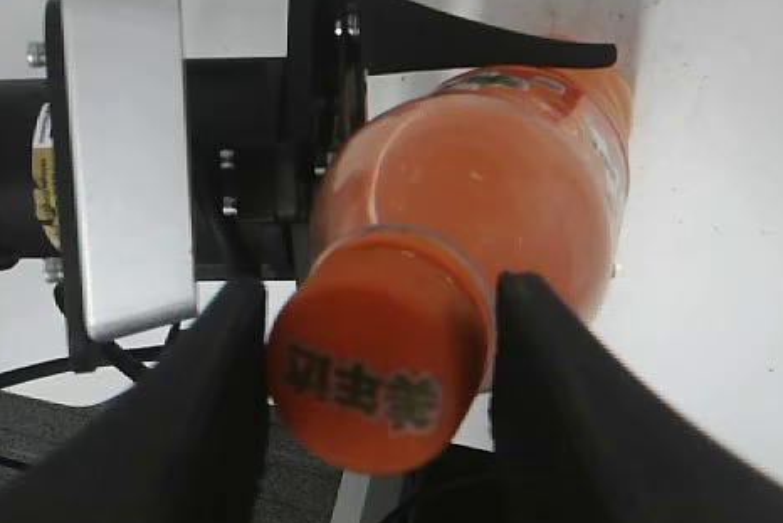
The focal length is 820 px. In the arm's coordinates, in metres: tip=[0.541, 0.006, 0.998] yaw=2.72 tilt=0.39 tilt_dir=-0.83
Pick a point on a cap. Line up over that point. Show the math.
Cap: at (380, 374)
Spot straight below the gripper: (384, 339)
Error right in the image ≈ 0.004 m
Error up in the image ≈ 0.003 m
Image right, in the arm's axes = (cos(yaw), sin(yaw)) = (cos(2.72), sin(2.72)) = (-0.912, 0.409)
Image up, in the arm's axes = (-sin(yaw), cos(yaw)) = (-0.409, -0.912)
Move = error right × image right + error up × image up = 0.004 × (-0.912, 0.409) + 0.003 × (-0.409, -0.912) = (-0.005, -0.001) m
Target = tip + move = (0.541, 0.006) + (-0.005, -0.001) = (0.536, 0.005) m
Distance to move = √((-0.005)² + (-0.001)²) = 0.005 m
Lined up already (within 0.02 m)? 0.005 < 0.02, so yes
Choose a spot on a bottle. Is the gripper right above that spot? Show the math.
Bottle: at (506, 165)
Spot straight below the gripper: (384, 339)
Error right in the image ≈ 0.011 m
Error up in the image ≈ 0.018 m
Image right, in the arm's axes = (cos(yaw), sin(yaw)) = (cos(2.72), sin(2.72)) = (-0.912, 0.409)
Image up, in the arm's axes = (-sin(yaw), cos(yaw)) = (-0.409, -0.912)
Move = error right × image right + error up × image up = 0.011 × (-0.912, 0.409) + 0.018 × (-0.409, -0.912) = (-0.017, -0.012) m
Target = tip + move = (0.541, 0.006) + (-0.017, -0.012) = (0.524, -0.006) m
Distance to move = √((-0.017)² + (-0.012)²) = 0.021 m
Lined up (within 0.02 m)? 0.021 ≥ 0.02, so no
